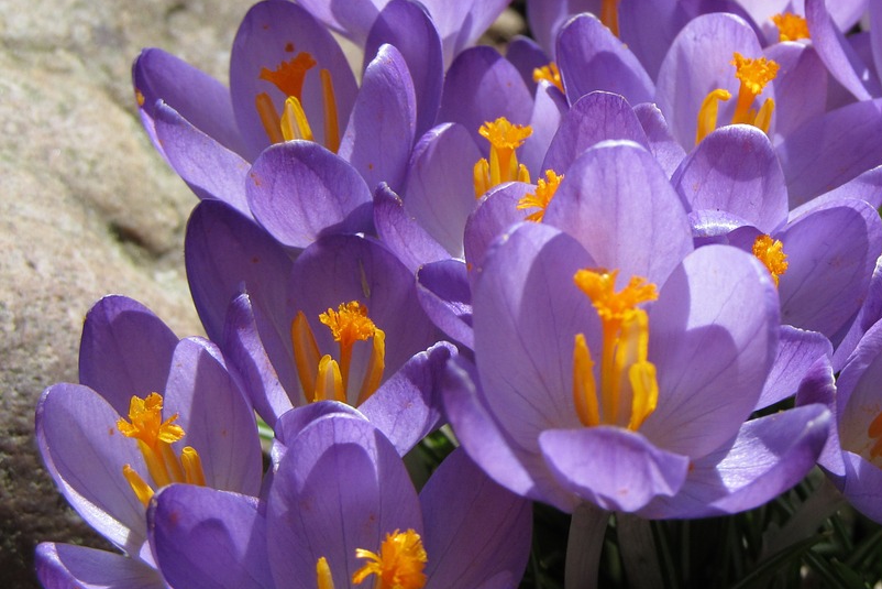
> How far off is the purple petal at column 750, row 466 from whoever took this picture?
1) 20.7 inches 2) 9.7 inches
2)
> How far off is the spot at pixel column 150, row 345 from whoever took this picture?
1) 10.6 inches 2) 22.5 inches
1)
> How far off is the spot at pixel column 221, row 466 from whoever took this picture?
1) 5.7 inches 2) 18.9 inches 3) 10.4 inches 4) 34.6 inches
3)
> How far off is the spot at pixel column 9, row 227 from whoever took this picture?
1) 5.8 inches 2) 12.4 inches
2)
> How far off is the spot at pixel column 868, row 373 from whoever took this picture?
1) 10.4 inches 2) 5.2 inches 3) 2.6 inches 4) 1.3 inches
1)
